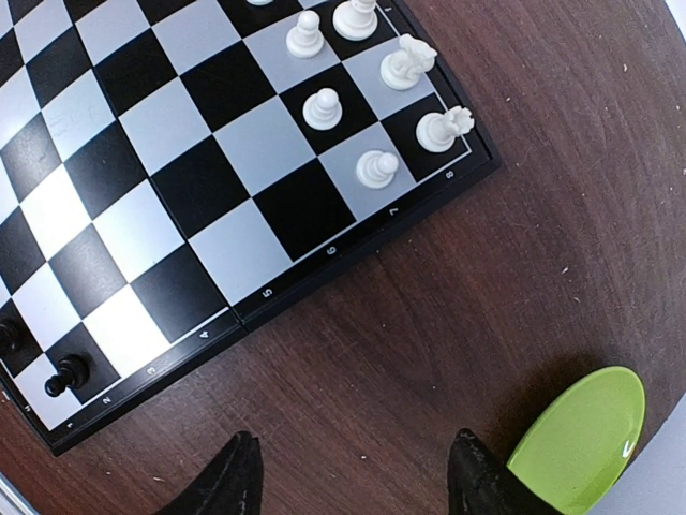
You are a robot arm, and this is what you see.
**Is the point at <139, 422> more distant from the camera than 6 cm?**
yes

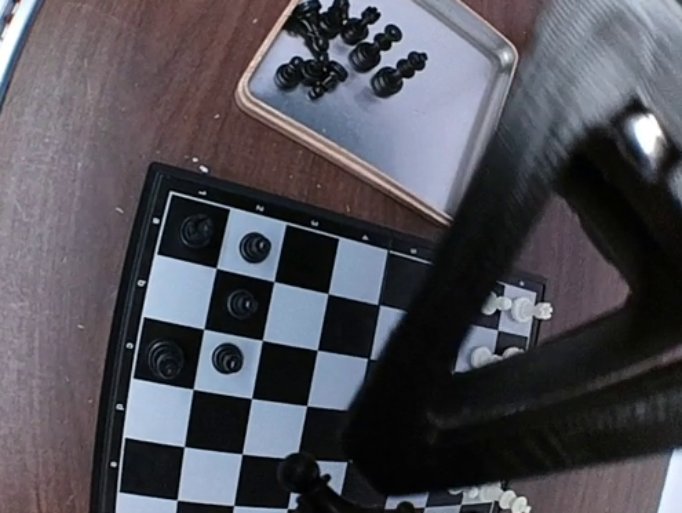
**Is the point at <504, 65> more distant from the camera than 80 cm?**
no

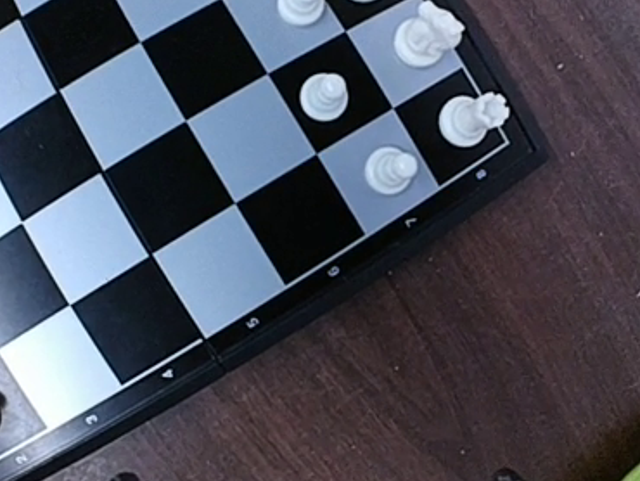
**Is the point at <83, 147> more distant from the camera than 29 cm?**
no

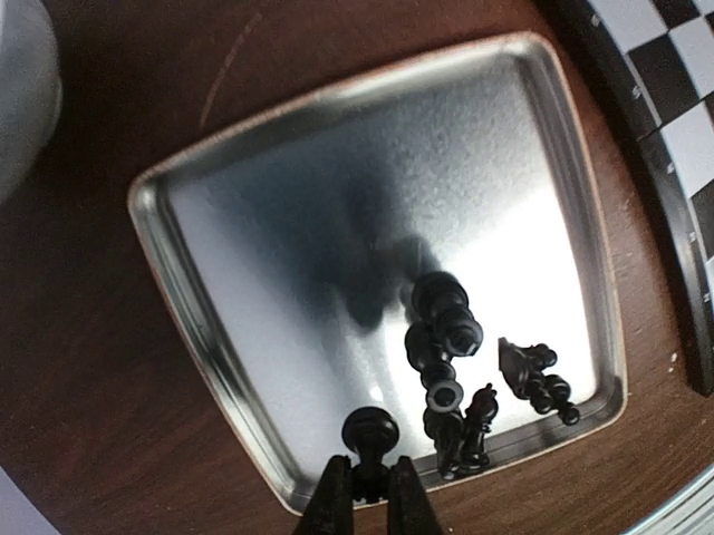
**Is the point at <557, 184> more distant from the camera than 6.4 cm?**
yes

